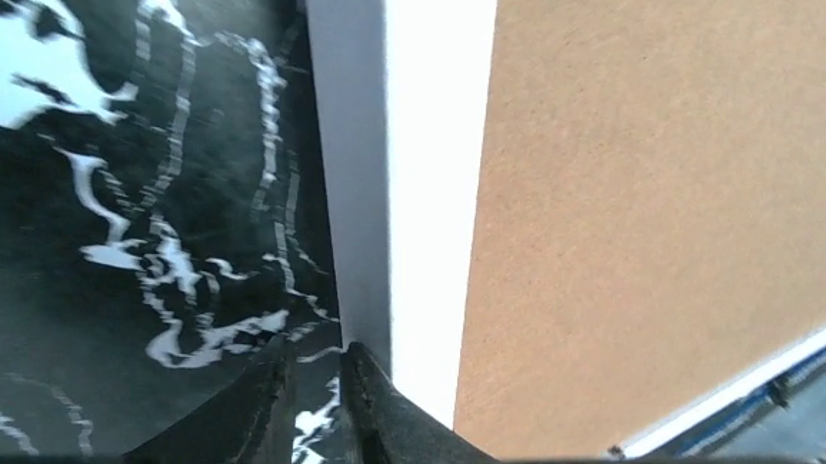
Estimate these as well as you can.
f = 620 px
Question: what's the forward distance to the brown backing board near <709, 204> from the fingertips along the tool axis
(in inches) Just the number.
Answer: 2.5

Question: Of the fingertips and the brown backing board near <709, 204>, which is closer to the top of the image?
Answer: the brown backing board near <709, 204>

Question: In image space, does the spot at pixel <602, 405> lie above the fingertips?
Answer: no

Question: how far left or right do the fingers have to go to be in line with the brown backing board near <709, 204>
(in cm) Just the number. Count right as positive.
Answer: 12.7

